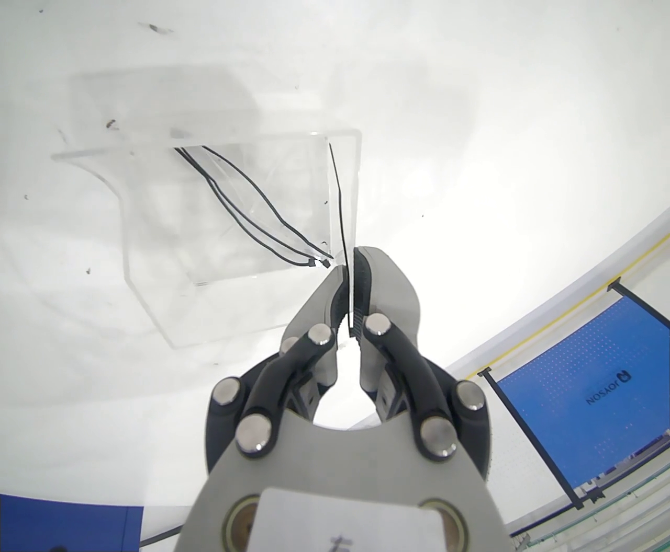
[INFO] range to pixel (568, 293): 2026 mm
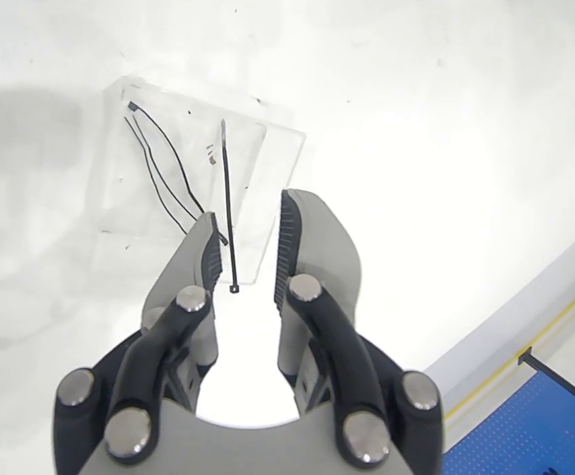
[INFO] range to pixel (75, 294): 177 mm
